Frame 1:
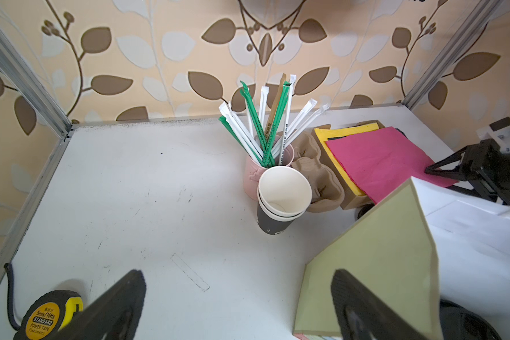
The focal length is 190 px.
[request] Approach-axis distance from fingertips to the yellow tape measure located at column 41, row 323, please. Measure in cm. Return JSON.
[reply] {"result_cm": 9.5}
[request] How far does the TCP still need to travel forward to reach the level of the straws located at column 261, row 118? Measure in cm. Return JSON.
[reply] {"result_cm": 32.3}
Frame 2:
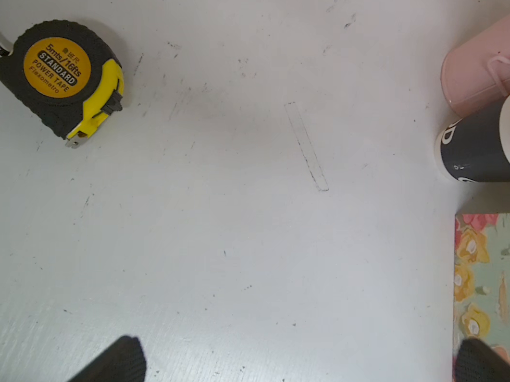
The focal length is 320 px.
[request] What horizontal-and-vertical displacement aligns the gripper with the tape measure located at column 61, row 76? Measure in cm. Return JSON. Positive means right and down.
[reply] {"right_cm": -16.9, "down_cm": -4.4}
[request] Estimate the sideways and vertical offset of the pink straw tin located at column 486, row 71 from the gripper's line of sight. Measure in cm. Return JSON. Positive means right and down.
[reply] {"right_cm": 19.3, "down_cm": -3.0}
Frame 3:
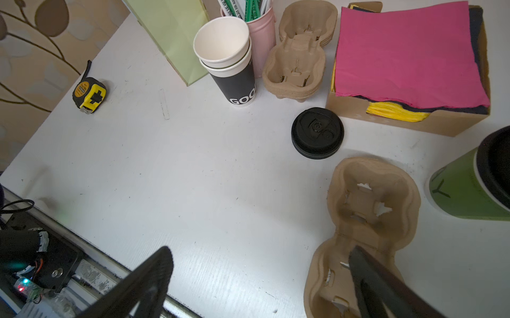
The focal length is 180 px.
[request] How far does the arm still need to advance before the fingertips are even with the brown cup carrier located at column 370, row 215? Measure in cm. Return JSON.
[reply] {"result_cm": 13.8}
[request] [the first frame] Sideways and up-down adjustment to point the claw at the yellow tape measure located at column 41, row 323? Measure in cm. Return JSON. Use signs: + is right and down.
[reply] {"right_cm": -28.0, "down_cm": 21.4}
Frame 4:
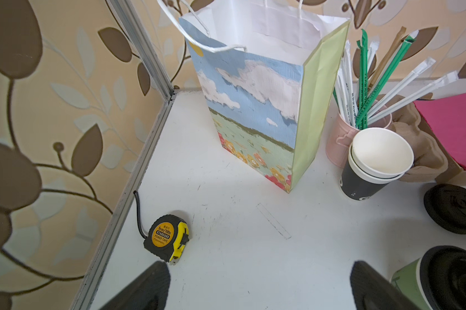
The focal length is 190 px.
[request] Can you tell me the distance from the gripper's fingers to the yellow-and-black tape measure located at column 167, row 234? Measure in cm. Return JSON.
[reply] {"result_cm": 30.6}
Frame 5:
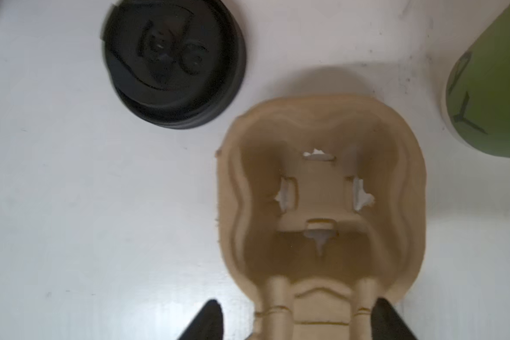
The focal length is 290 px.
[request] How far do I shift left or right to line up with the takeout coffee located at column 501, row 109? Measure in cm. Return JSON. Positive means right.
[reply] {"right_cm": 8.6}
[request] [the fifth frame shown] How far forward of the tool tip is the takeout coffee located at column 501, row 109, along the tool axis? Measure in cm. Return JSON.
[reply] {"result_cm": 5.3}
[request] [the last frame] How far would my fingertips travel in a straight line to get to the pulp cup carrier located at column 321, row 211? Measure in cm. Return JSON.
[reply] {"result_cm": 9.8}
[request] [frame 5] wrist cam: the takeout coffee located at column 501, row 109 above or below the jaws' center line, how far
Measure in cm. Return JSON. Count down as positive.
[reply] {"down_cm": -4.7}
